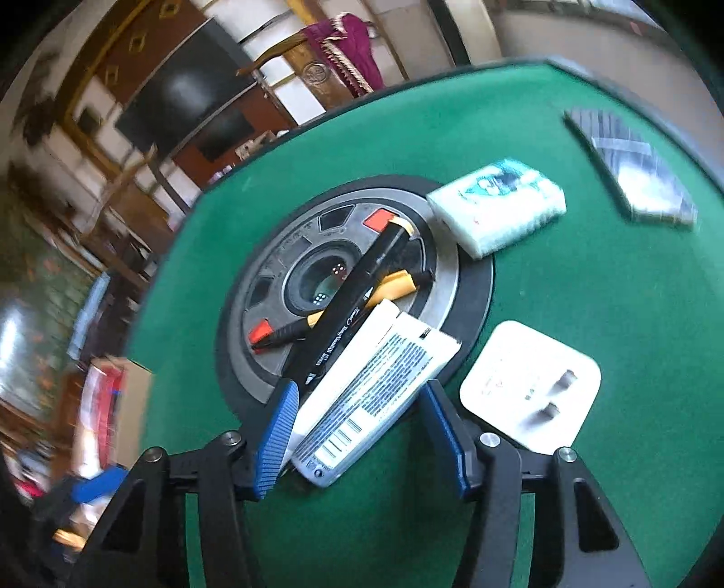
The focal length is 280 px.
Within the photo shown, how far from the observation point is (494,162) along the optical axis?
187 millimetres

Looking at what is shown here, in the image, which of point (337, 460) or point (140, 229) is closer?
point (337, 460)

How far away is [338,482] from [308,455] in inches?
1.00

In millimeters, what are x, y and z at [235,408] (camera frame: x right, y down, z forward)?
(-91, 71, 186)

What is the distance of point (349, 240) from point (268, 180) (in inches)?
10.51

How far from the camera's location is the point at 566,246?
128 millimetres

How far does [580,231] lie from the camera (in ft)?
0.415

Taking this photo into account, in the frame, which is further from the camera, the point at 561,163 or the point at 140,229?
the point at 140,229

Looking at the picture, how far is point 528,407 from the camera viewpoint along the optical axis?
0.085m

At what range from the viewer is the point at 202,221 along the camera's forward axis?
18.48 inches

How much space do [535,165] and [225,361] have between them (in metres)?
0.306

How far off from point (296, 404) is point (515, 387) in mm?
95

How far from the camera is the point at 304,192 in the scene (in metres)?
0.298

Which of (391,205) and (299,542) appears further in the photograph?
(391,205)

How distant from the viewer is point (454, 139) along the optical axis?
0.227 metres

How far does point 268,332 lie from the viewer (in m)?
0.202

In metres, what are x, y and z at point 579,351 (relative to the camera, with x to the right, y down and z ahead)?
(0.108, 0.019, 0.103)

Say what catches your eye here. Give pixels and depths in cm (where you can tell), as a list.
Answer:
- tissue packet [497,208]: 13.9 cm
- black marker [357,298]: 14.9 cm
- white marker [348,362]: 14.0 cm
- white plug adapter [529,388]: 8.8 cm
- squeezable tube [385,385]: 12.8 cm
- dark phone [634,172]
